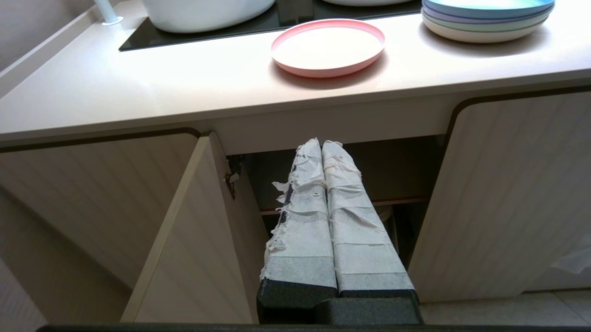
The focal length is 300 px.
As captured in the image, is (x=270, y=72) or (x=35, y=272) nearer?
(x=270, y=72)

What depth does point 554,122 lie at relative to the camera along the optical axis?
0.479m

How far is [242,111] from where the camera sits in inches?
17.72

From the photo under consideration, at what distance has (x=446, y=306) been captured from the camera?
3.410 feet

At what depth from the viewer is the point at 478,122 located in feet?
1.570

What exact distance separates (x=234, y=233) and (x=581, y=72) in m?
0.595

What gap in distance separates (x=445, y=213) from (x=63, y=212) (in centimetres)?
82.6

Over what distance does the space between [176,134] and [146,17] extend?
1.838 feet

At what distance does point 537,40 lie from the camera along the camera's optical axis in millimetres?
491

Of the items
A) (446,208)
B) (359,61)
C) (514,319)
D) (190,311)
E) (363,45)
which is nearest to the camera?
(190,311)

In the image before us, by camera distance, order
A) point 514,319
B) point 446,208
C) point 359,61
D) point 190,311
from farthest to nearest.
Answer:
point 514,319, point 446,208, point 359,61, point 190,311

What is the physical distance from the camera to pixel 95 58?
2.166 ft

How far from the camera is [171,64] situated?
0.584 metres

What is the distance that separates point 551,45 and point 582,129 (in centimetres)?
14.8

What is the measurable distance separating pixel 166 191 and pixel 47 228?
0.355 m

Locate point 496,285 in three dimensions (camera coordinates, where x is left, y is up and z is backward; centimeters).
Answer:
(-63.4, -35.9, -93.4)

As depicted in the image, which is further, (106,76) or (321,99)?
(106,76)

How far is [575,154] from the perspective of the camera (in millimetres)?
533

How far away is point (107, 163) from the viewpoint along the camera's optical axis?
51.8 cm

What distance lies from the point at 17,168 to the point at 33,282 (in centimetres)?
31.4

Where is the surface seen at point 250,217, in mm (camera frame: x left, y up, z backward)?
(103, -106, -682)

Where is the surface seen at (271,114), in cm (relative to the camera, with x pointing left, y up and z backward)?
(3.7, 8.8, -45.8)

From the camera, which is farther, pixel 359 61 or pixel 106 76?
pixel 106 76
